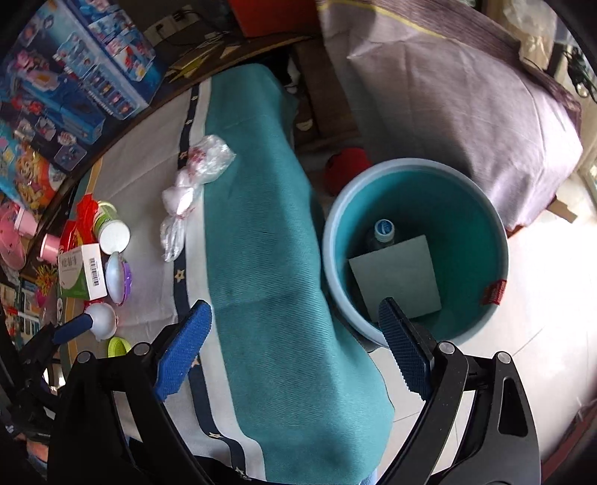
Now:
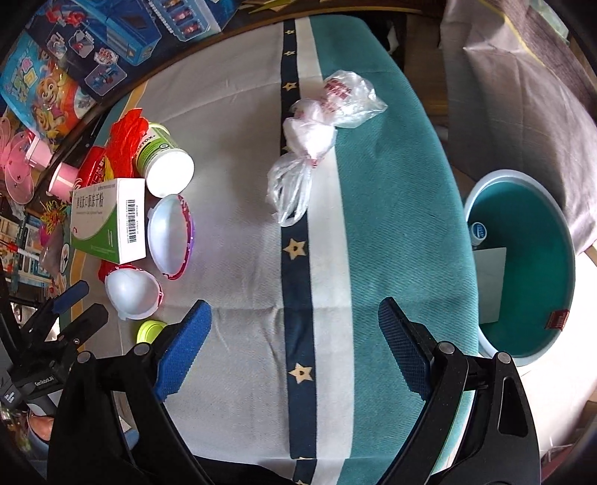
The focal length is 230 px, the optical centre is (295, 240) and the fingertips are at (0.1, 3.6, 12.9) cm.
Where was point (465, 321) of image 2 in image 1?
[301, 313]
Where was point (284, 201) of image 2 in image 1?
[169, 245]
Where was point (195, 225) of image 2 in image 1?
[131, 270]
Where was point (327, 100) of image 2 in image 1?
[190, 167]
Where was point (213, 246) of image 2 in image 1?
[143, 281]
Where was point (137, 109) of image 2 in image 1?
[89, 194]
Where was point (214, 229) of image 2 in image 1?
[142, 270]
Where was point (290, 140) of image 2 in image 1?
[165, 204]
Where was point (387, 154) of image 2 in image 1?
[235, 193]
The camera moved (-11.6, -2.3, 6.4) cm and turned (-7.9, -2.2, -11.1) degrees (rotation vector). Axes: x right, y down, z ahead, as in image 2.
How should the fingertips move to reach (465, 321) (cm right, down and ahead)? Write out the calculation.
Same point in image 1: (301, 313)
Lens distortion: too large to triangulate
Depth by eye ≈ 12.1 cm
Right of the camera ≈ 12.0 cm
Down from the camera ≈ 5.7 cm
Offset = (right, down, depth) − fingertips = (12.0, 5.7, 12.1) − (0.1, 3.6, 12.9) = (11.9, 2.1, -0.8) cm
Is that point where the fingertips would close? no
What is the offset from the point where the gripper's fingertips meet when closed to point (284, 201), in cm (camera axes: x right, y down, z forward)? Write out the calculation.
Same point in image 1: (169, 245)
Lens distortion: too large to triangulate
Depth by eye ≈ 16.0 cm
Right of the camera = (x − centre x) × depth / focal length = (284 − 295) × 16.0 / 230 = -0.8 cm
Down from the camera = (y − centre y) × depth / focal length = (201 − 240) × 16.0 / 230 = -2.7 cm
Offset = (right, down, depth) − fingertips = (-0.8, -2.7, 16.0) − (0.1, 3.6, 12.9) = (-0.9, -6.3, 3.1) cm
Is that point where the fingertips would close? no
